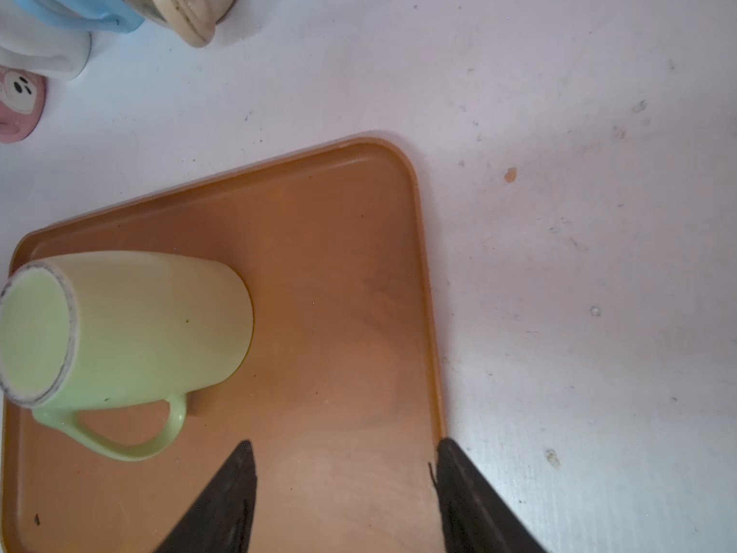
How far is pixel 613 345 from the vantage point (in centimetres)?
16.8

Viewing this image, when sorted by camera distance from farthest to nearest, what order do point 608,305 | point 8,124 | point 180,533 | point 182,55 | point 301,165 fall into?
1. point 8,124
2. point 182,55
3. point 301,165
4. point 608,305
5. point 180,533

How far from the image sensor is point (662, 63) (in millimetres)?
172

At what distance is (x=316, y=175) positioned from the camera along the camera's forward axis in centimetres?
21.5

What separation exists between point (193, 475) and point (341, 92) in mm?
271

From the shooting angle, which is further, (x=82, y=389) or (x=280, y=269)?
(x=280, y=269)

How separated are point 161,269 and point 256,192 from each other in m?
0.084

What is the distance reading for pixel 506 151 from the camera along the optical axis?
187mm

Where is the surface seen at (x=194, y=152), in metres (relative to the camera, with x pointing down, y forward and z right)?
(-0.093, 0.248, -0.140)

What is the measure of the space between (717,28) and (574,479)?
21.2cm

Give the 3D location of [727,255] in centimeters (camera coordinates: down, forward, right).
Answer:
(-0.9, 16.0, 16.1)

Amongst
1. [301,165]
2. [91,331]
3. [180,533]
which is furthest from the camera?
[301,165]

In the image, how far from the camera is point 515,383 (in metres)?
0.178

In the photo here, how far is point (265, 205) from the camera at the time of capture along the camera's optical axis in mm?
224

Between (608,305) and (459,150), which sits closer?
(608,305)

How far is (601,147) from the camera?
0.576 ft

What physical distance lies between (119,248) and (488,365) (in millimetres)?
297

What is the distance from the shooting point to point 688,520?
0.513 ft

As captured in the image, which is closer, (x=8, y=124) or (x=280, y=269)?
(x=280, y=269)

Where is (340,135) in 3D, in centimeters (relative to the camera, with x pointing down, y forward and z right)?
(-8.8, 21.5, -2.0)

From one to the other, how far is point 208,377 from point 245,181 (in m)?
0.128

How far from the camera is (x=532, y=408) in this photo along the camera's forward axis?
6.88 inches

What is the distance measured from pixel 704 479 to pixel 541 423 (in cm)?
6.4
